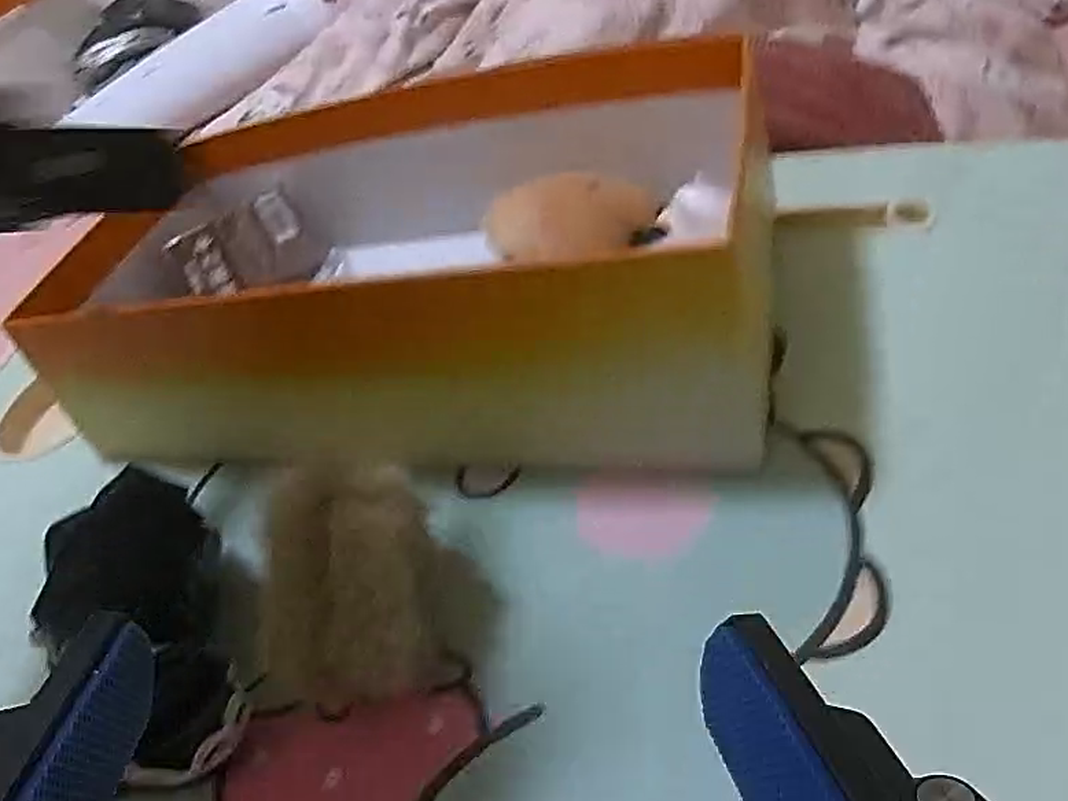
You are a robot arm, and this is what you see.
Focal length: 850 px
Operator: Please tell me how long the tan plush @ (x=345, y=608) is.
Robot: 53 millimetres
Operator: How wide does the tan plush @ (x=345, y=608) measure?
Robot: 36 millimetres
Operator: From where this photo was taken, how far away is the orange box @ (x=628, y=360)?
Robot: 183 millimetres
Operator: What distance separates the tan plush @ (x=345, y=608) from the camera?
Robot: 176 millimetres
